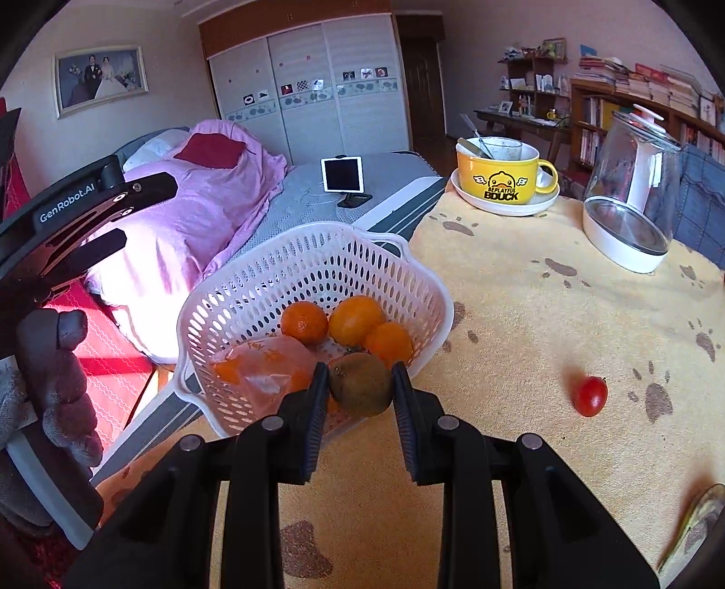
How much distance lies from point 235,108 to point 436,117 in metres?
3.488

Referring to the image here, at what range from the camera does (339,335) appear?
0.213 metres

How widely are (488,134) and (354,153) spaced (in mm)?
1673

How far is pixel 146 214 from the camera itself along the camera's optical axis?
804 millimetres

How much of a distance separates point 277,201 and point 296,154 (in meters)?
2.129

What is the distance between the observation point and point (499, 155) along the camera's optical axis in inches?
13.96

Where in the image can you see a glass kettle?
[634, 190]

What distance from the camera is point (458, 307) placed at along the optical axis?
245mm

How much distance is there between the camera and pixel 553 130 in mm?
1231

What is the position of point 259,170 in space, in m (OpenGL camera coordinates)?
(-0.671, 0.856, -1.643)

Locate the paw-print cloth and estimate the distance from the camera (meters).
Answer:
(521,317), 0.220 meters

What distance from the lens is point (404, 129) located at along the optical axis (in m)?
2.970

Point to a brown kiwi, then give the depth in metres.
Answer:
(361, 384), 0.108 metres

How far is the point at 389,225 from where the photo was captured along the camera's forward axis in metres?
0.393

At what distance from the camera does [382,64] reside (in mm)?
2429

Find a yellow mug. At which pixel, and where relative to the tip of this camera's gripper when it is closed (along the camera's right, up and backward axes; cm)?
(498, 175), offset (18.7, 20.4, -19.0)

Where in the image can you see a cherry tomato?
(591, 397)

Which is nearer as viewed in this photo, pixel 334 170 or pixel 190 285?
pixel 190 285

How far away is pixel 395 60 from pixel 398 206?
10.897ft

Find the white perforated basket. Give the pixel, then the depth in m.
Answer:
(235, 290), 0.221 m

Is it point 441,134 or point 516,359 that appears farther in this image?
point 441,134

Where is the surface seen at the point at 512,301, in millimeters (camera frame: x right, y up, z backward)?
(142, -3, -233)

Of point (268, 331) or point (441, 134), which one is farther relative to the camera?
point (441, 134)
